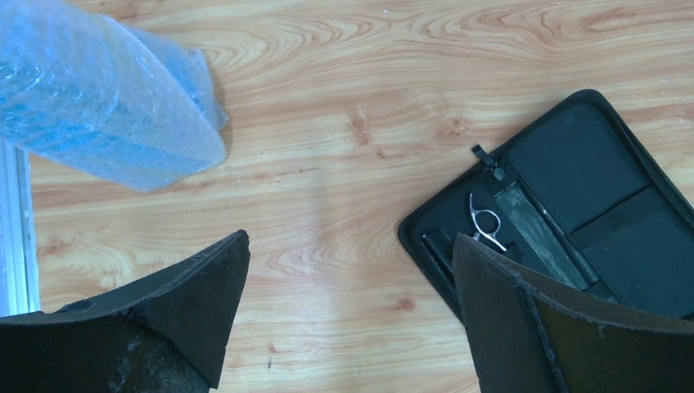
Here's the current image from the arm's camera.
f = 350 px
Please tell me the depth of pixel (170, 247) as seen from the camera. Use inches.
13.1 in.
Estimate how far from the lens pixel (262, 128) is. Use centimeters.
33.6 cm.
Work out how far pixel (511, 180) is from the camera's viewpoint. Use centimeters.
31.9 cm.
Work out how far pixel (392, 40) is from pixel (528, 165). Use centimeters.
17.2 cm.
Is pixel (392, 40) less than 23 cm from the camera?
No.
